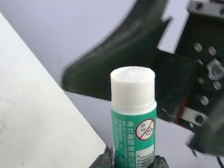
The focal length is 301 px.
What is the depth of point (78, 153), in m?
0.66
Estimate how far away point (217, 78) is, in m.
0.22
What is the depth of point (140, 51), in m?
0.21
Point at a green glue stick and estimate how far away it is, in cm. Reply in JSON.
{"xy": [134, 146], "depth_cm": 12.6}
